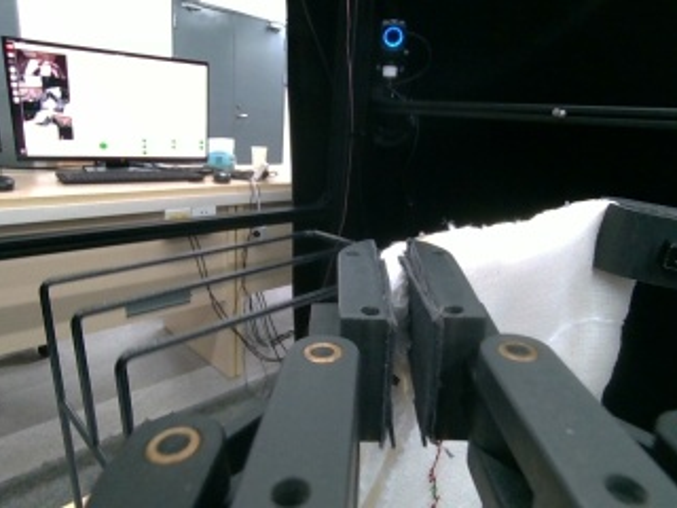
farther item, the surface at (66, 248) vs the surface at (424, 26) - The surface at (424, 26).
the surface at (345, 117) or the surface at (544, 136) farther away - The surface at (345, 117).
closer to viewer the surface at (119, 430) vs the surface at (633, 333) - The surface at (633, 333).
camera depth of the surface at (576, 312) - 17 cm.
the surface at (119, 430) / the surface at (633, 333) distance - 146 cm.
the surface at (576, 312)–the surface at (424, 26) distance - 131 cm.
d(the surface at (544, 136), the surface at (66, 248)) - 110 cm.
